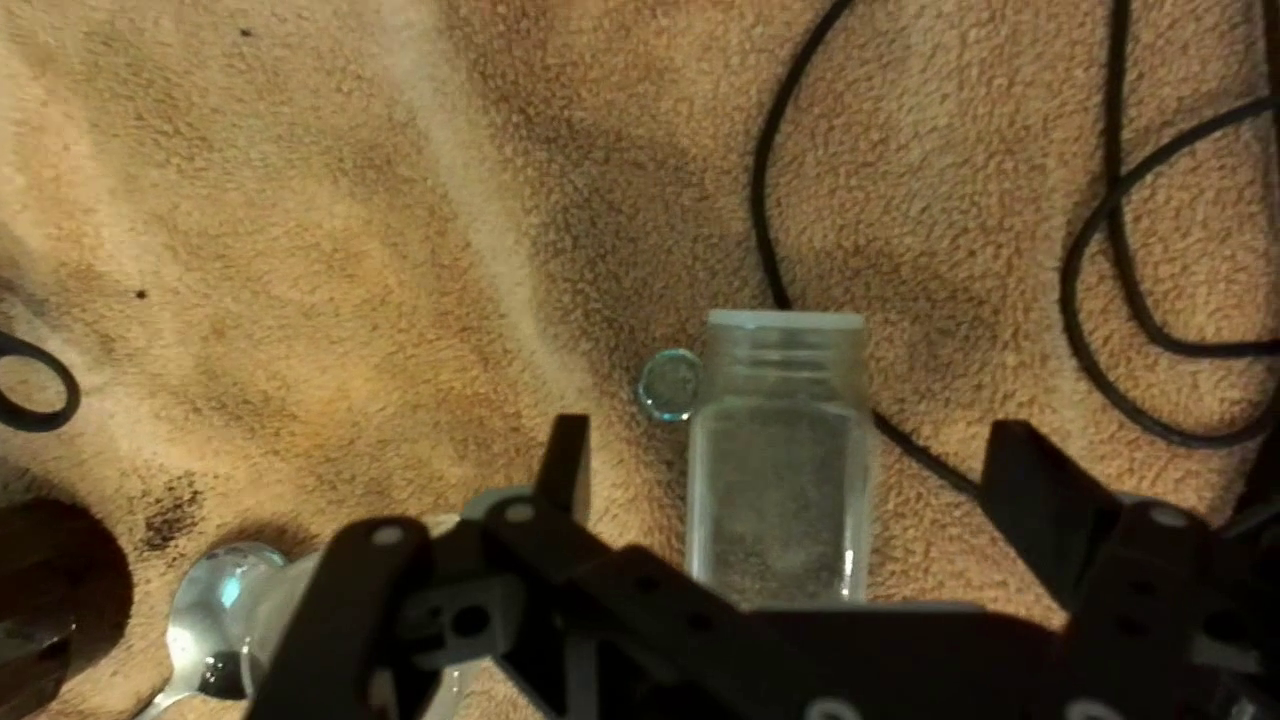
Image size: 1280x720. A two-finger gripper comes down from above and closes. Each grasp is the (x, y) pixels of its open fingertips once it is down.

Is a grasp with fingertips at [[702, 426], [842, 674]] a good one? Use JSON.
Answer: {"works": false, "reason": "finger_hits_object"}

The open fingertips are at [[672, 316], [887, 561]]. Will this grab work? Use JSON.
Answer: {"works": true}

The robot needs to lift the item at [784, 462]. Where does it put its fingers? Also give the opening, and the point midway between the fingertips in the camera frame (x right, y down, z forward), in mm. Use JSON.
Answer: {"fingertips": [[653, 436], [903, 442]], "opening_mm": 67, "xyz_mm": [35, 21, 199]}

